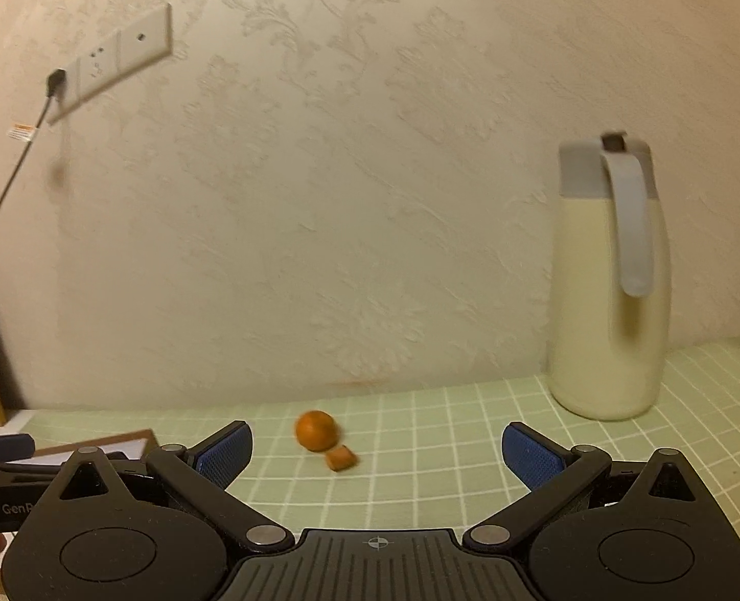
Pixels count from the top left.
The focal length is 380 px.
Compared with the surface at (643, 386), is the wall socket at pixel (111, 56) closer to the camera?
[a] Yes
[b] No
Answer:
b
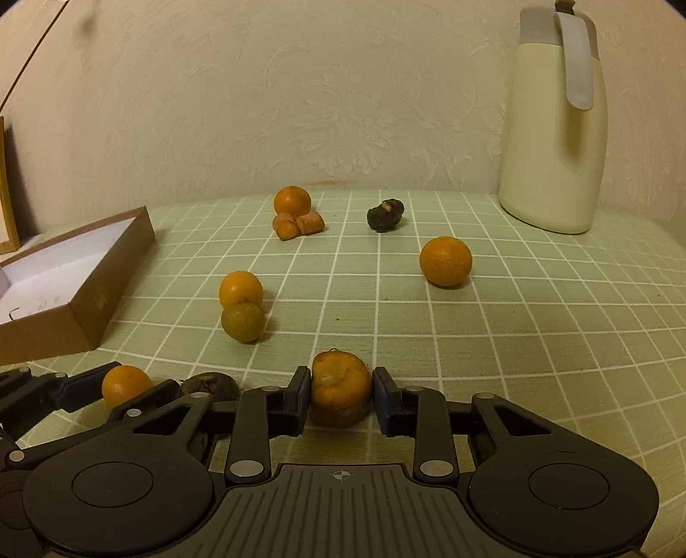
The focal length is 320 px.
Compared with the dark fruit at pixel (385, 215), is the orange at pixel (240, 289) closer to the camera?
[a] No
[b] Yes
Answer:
b
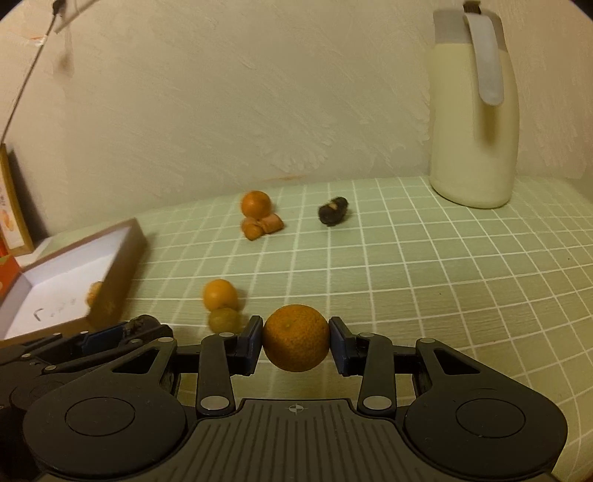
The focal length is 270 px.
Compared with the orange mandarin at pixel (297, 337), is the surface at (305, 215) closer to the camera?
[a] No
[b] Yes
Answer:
a
